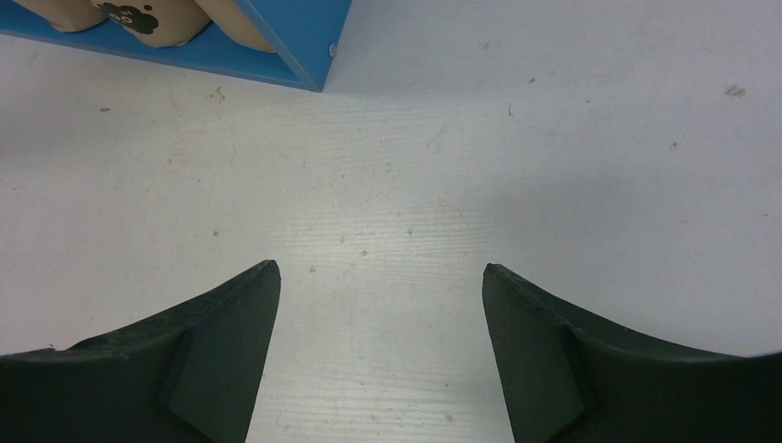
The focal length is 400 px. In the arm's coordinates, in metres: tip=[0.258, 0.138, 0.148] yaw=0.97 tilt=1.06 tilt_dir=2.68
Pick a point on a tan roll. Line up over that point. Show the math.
Tan roll: pixel (74, 20)
Where the gripper would land: (430, 281)
Offset right in the picture ≈ -0.330 m
Offset up in the picture ≈ 0.242 m
Picture right, in the arm's axes = (cos(yaw), sin(yaw)) = (cos(0.97), sin(0.97)) = (0.565, 0.825)
Picture up, in the arm's axes = (-sin(yaw), cos(yaw)) = (-0.825, 0.565)
Move = offset right · picture right + offset up · picture up = -0.330 · (0.565, 0.825) + 0.242 · (-0.825, 0.565) = (-0.386, -0.136) m
New position = tip + move = (0.258, 0.138) + (-0.386, -0.136) = (-0.128, 0.002) m
Length of the move = √((-0.386)² + (-0.136)²) = 0.409 m
Lined up before moving (within 0.02 m)? 0.409 ≥ 0.02, so no
